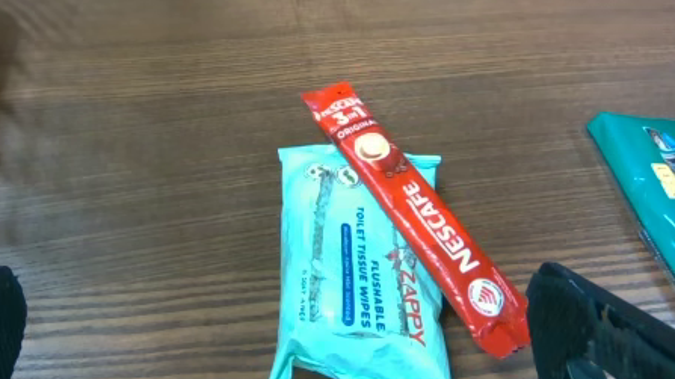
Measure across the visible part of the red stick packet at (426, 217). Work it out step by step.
Actual span ≈ 15.1 cm
Opposite edges: (332, 87), (520, 346)
Apparent span = √((520 - 332)² + (346 - 87)²) = 320 px
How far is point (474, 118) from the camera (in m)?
0.305
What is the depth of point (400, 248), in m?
0.217
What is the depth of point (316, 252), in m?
0.213
